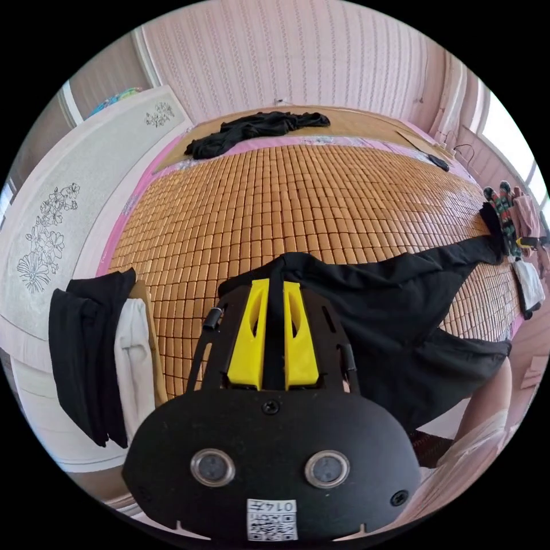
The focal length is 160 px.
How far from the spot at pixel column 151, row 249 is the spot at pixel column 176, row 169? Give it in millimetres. 495 mm or so.
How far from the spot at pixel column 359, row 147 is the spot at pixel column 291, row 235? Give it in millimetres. 623 mm or so.
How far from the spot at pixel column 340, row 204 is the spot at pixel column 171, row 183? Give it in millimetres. 665 mm or so.
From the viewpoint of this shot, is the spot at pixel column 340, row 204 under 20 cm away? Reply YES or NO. NO
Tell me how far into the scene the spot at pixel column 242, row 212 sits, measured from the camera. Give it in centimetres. Looks like 38.6 cm.
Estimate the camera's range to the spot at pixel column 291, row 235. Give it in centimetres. 34.4 cm or so.
